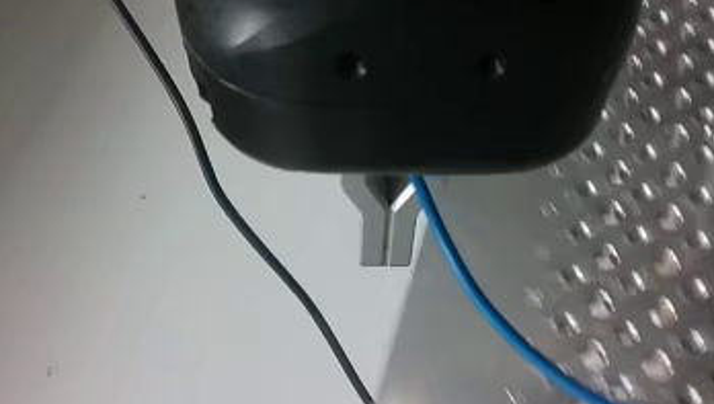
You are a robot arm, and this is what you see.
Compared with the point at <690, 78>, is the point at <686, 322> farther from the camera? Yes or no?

no

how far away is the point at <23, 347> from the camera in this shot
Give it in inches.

About 47.3 inches.

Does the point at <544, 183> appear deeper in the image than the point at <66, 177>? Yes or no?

no

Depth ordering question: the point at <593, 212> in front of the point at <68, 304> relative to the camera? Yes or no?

yes

